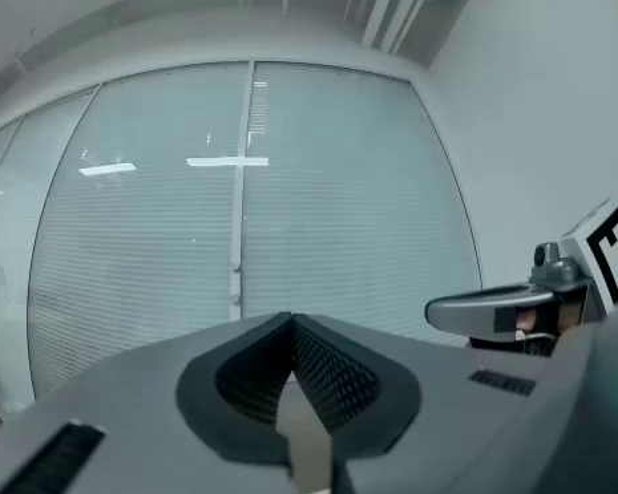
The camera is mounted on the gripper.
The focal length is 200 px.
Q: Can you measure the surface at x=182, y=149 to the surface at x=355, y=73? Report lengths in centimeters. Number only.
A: 113.4
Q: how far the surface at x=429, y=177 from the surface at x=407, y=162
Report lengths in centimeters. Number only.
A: 14.1
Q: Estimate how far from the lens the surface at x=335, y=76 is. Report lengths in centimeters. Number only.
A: 94.5
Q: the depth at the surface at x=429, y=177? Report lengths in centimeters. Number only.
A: 89.7
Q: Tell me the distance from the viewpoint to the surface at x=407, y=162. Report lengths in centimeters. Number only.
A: 88.7
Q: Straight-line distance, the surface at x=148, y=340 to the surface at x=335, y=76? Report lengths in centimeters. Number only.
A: 158.4
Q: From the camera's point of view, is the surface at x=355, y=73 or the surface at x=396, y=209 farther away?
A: surface at x=355, y=73
